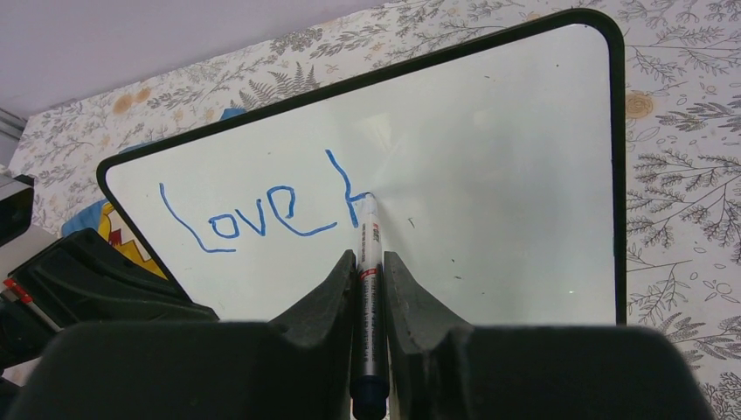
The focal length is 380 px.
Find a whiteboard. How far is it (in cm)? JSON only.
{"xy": [474, 139], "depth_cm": 17.9}
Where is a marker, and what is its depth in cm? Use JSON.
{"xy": [369, 367], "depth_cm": 9.2}
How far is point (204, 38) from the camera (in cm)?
54.6
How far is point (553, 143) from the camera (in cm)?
17.4
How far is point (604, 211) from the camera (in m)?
0.187
